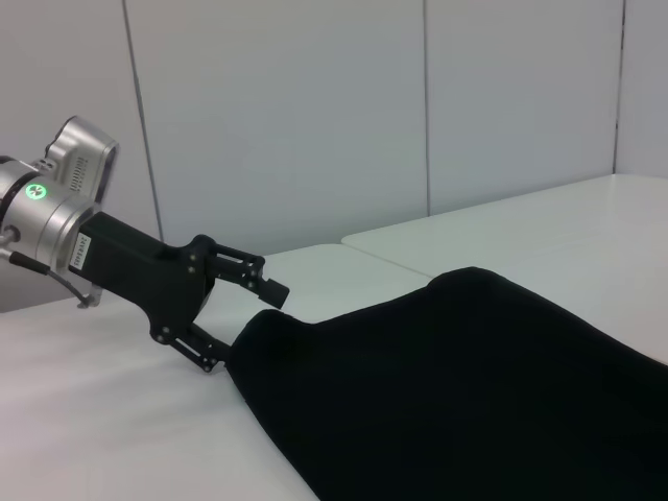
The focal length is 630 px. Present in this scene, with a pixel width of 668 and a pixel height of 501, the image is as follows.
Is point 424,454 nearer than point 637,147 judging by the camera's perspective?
Yes

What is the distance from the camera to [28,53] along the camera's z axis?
68.5 centimetres

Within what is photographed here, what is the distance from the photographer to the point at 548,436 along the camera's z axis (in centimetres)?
37.8

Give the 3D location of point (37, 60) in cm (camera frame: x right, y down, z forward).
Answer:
(-32.7, -20.7, 69.0)

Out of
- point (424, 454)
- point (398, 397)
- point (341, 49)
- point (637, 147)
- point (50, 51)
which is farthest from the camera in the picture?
point (637, 147)

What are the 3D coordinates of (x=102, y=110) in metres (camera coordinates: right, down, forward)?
(-0.271, -0.162, 0.729)

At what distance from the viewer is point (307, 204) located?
2.849 ft

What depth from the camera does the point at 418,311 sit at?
57.6 cm

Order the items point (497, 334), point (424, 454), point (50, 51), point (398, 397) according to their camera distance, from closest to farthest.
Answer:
point (424, 454) → point (398, 397) → point (497, 334) → point (50, 51)

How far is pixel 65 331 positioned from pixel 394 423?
0.35 metres

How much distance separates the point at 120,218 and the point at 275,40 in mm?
292

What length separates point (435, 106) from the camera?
3.036ft

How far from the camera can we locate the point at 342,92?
854 millimetres

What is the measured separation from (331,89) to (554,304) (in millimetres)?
435

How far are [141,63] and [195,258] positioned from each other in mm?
389

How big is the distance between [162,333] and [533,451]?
0.26m

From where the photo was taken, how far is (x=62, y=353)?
0.55 metres

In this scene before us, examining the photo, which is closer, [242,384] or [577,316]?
[242,384]

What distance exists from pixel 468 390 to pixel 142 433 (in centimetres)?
21.8

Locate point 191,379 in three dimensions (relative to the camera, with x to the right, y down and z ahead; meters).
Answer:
(-0.113, 0.097, 0.484)

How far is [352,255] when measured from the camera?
77.8 centimetres

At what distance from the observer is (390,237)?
2.757ft

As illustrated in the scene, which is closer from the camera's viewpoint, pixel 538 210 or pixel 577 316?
pixel 577 316
